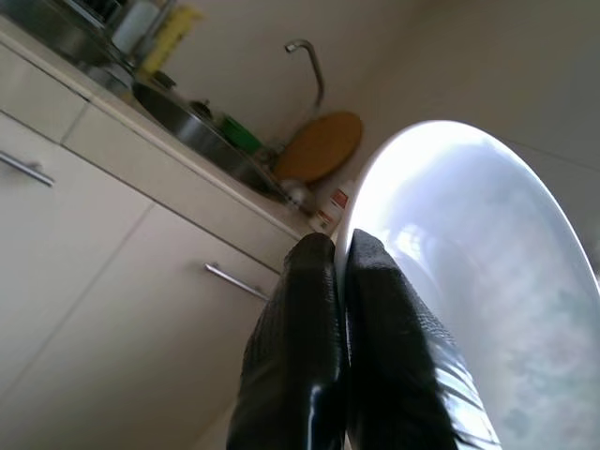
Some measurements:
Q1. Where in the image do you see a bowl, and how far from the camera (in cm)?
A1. 468,281, 16.4 cm

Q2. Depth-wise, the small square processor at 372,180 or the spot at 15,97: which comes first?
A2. The camera can't see the small square processor from here.

